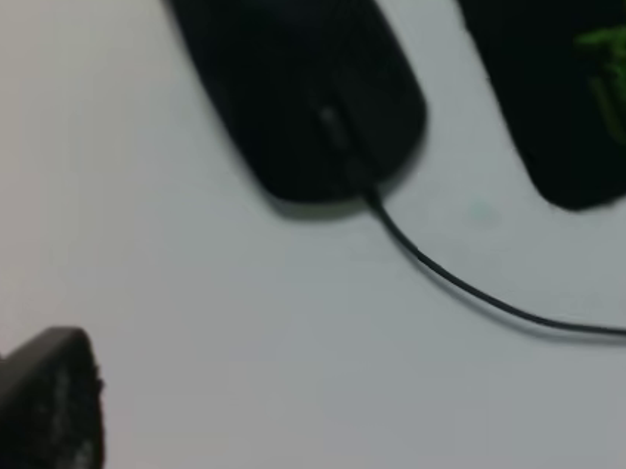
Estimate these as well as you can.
The distance between the camera and the mouse at pixel (282, 105) comes out to 25.8 centimetres.
Measured left/right from the fingertips, the mouse at pixel (282, 105) sits 4.2 centimetres to the left.
